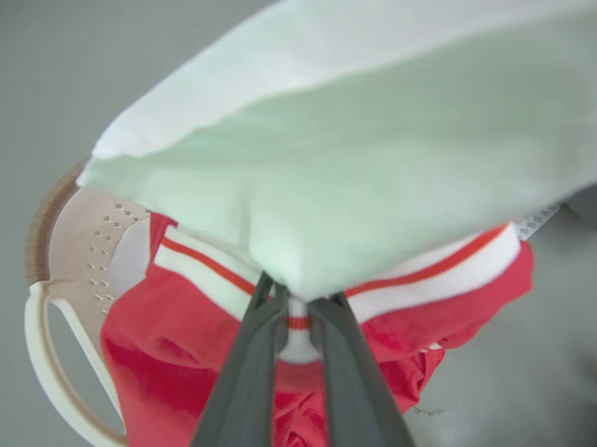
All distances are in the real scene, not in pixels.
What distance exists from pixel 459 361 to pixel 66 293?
1.341 ft

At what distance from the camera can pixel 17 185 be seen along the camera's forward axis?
1.112 feet

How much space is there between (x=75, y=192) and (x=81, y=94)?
25.5 centimetres

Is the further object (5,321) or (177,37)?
(177,37)

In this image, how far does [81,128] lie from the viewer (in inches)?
14.38

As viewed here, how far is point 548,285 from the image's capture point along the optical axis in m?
0.399

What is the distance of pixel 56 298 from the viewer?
18.0cm

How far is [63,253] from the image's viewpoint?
0.647ft

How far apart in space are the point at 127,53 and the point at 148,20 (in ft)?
0.194

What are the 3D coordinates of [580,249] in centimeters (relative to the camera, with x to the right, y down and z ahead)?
(39.8, 3.7, 41.8)

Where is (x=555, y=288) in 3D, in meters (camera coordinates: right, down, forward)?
(0.347, 0.088, 0.400)

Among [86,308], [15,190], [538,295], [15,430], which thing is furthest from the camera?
[538,295]

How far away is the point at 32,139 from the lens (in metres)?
0.354

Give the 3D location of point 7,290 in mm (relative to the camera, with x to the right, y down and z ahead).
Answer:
(-320, 73, 311)

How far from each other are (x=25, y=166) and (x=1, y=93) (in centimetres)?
10.9

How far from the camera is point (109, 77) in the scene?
0.386 m

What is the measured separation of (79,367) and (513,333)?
0.513m

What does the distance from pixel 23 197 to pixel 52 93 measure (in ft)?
0.456

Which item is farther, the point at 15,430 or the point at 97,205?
the point at 15,430

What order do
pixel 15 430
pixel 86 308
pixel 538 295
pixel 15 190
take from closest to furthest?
1. pixel 86 308
2. pixel 15 430
3. pixel 15 190
4. pixel 538 295

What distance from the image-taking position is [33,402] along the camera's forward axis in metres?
0.290

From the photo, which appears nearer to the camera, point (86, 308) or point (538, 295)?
point (86, 308)

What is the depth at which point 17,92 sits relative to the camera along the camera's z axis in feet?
1.196
